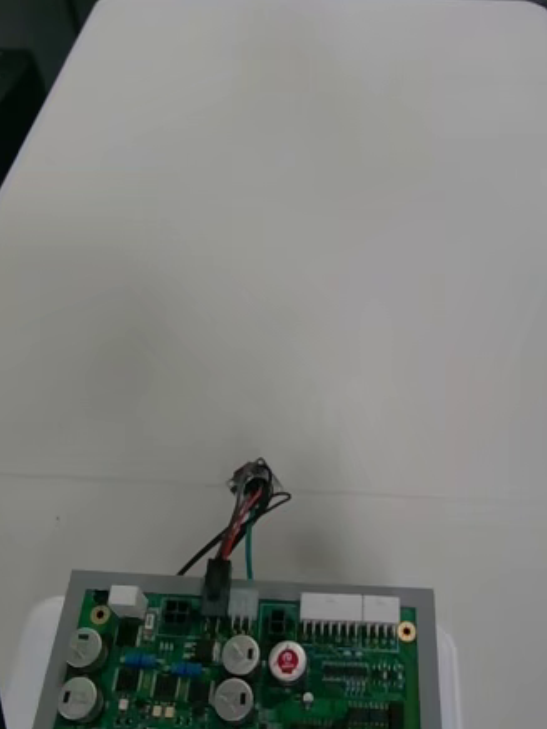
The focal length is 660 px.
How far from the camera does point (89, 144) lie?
33.23 inches

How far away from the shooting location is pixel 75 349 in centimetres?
64.1

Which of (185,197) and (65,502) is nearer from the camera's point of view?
(65,502)

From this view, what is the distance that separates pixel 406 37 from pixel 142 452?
0.772 metres

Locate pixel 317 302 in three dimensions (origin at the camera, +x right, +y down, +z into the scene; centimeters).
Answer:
(4.5, -6.2, 66.6)

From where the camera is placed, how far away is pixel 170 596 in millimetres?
340

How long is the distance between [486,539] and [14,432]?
41.2 centimetres

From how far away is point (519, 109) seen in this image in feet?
2.831

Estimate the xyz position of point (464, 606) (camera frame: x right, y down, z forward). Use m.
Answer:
(0.142, 0.180, 0.474)

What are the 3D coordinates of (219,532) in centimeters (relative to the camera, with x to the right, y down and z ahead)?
(-4.3, 13.5, 52.2)

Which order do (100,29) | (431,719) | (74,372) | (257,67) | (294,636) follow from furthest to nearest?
1. (100,29)
2. (257,67)
3. (74,372)
4. (294,636)
5. (431,719)

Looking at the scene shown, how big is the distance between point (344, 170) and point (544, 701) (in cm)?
59.6

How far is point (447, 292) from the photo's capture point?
0.669 m

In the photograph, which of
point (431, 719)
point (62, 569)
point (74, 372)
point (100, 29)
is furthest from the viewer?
point (100, 29)

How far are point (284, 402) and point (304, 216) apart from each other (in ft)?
0.831

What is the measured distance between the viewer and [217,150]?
2.705 ft

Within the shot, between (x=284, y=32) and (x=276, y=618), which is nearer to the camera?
(x=276, y=618)

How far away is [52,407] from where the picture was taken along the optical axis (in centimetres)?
60.2

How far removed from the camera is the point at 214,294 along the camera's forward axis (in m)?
0.679

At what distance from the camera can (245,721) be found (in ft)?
0.983

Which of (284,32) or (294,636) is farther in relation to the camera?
(284,32)

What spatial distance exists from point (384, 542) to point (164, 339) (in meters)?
0.288

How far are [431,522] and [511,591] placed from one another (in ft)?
0.256
